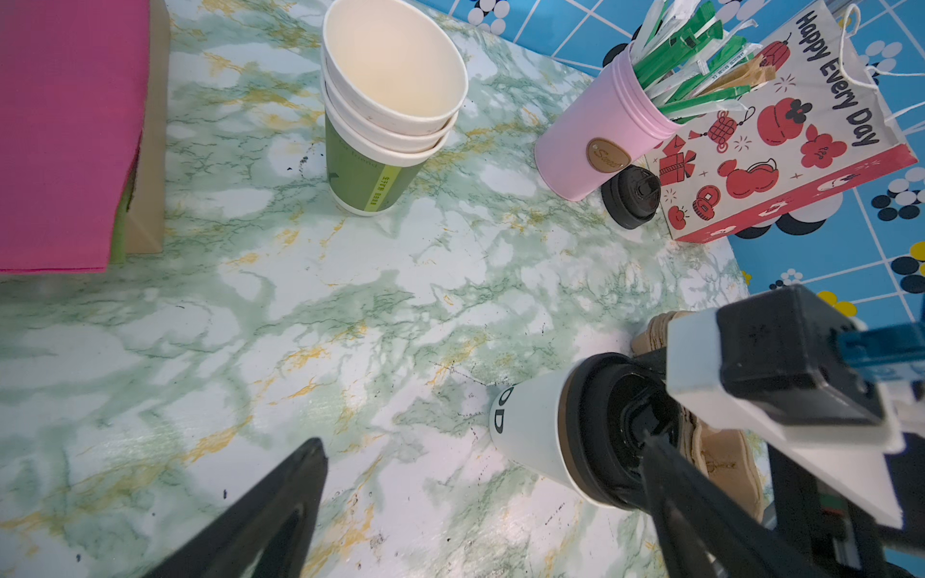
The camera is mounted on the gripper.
<question>How far forward, along the gripper's axis, is the paper cup at (396, 67) from the tips of the jaws?</question>
<answer>~21.6 centimetres</answer>
<question>Do we move right or left to line up with the paper cup at (396, 67)?</question>
<answer>left</answer>
<question>In the eye-in-hand camera, how far vertically is the paper cup at (396, 67) from the gripper's approach line?</question>
<answer>up by 10.7 centimetres</answer>
